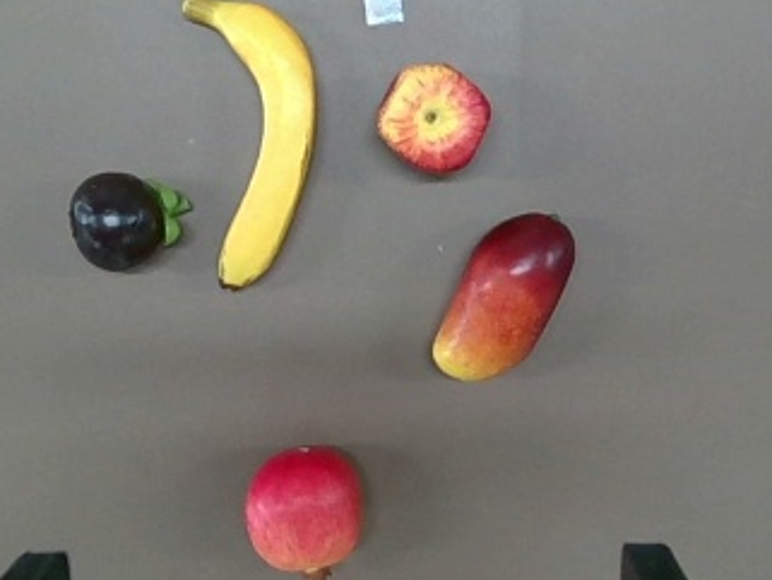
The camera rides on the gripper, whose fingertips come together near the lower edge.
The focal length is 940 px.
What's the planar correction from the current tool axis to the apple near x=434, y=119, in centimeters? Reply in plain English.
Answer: The sideways and vertical offset from the gripper's axis to the apple near x=434, y=119 is 2.3 centimeters to the right and 8.6 centimeters up.
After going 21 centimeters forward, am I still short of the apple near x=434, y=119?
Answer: Yes
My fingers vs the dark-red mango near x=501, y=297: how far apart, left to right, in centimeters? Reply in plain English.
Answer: To line the gripper up with the dark-red mango near x=501, y=297, it needs to move 6.6 centimeters to the right.
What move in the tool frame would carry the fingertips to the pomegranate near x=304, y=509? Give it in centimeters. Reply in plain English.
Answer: Using the gripper's own axes, the move from the fingertips to the pomegranate near x=304, y=509 is 5.8 centimeters to the left, 15.7 centimeters down and 40.8 centimeters forward.
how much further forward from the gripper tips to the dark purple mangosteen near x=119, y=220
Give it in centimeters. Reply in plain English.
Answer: The approach depth from the fingertips to the dark purple mangosteen near x=119, y=220 is about 41.3 centimeters.
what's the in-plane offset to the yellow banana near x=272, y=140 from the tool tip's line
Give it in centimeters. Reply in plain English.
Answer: The lateral and vertical move bringing the gripper in line with the yellow banana near x=272, y=140 is 7.8 centimeters to the left and 7.3 centimeters up.
